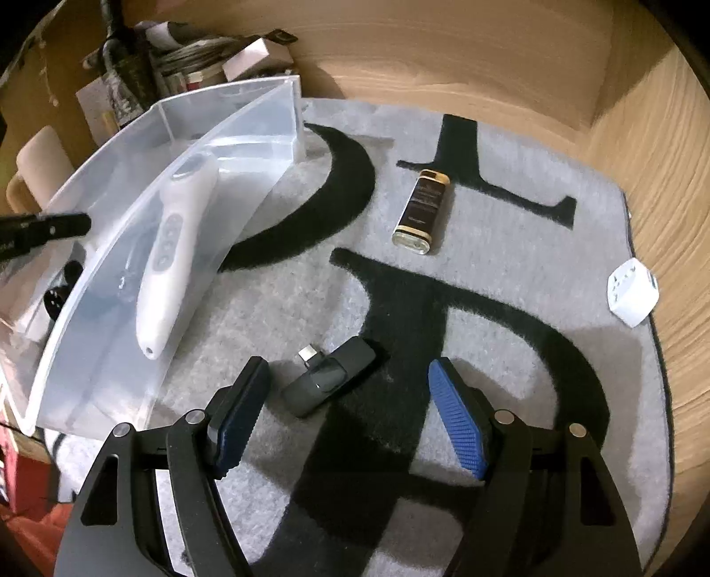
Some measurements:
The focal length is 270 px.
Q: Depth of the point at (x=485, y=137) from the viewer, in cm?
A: About 23.4 cm.
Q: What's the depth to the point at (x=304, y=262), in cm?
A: About 15.5 cm.
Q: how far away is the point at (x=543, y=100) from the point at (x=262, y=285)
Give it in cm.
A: About 40.3 cm.
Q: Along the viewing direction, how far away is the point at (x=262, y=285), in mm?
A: About 148 mm.
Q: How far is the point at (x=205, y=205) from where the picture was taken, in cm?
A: About 16.0 cm.
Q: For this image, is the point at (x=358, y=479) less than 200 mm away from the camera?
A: Yes.
